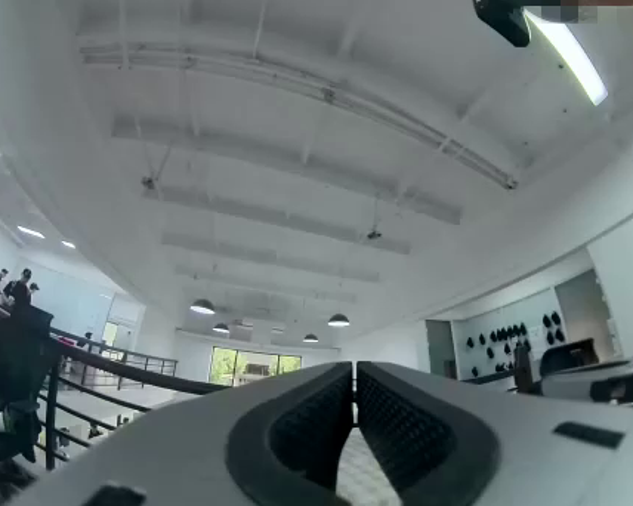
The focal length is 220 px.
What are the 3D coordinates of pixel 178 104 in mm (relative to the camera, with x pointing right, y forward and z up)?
(-1765, 2288, 1804)

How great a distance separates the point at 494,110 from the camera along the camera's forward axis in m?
1.743

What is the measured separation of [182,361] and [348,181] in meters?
7.321

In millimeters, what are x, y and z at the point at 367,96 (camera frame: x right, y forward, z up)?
(454, 1853, 1521)

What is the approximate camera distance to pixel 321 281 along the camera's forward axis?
610.1 cm

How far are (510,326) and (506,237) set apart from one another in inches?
104.57

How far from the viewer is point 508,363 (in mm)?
3790

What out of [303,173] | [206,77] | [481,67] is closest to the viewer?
[481,67]

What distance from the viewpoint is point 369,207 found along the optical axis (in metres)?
3.700

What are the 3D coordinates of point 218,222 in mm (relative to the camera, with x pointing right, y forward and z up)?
(-1995, 4396, 603)

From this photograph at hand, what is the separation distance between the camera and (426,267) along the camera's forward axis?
463.6 centimetres

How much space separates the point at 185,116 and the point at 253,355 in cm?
655.0

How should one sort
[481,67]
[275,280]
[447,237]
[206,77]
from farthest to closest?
[275,280]
[447,237]
[206,77]
[481,67]

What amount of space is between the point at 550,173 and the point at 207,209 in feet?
18.686

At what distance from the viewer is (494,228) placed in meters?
3.098

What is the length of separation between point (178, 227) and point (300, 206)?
293.5 centimetres

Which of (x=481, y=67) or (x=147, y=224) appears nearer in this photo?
(x=481, y=67)

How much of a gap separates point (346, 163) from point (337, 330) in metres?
6.119

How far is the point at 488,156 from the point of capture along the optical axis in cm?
221.2

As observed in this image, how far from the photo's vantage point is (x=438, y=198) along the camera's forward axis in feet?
10.696

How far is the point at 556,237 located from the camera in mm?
2055

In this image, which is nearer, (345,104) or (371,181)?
(345,104)
